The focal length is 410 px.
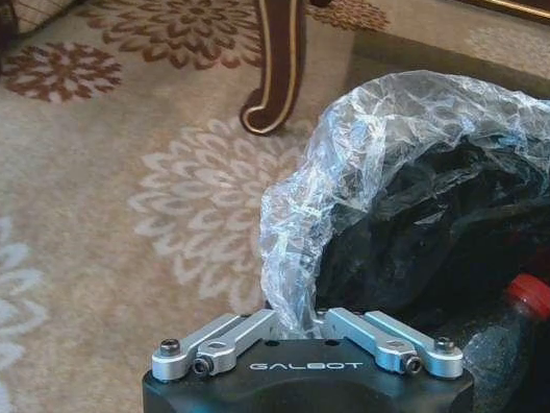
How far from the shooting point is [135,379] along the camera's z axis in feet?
1.478

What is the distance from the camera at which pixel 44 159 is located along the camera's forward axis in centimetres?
65.0

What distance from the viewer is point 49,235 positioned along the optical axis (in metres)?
0.556

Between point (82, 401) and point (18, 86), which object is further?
point (18, 86)

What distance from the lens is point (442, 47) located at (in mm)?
1233

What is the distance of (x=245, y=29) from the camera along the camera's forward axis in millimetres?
1079

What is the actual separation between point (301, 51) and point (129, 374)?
0.534 m

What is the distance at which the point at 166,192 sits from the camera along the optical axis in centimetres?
64.7

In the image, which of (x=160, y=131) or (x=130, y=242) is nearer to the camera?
(x=130, y=242)

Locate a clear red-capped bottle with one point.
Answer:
(520,319)

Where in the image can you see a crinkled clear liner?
(373,132)

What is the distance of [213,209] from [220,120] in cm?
23.1

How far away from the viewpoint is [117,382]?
44.5 cm

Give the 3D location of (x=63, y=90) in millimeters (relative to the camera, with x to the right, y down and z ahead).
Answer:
(-403, -221, 776)

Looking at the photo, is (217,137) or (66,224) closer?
(66,224)

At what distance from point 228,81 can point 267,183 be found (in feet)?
1.021

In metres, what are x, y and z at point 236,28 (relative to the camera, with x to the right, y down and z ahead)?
(-0.099, -0.465, 1.075)

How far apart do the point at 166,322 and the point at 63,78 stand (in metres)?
0.570

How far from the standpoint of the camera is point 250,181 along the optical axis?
0.694 metres
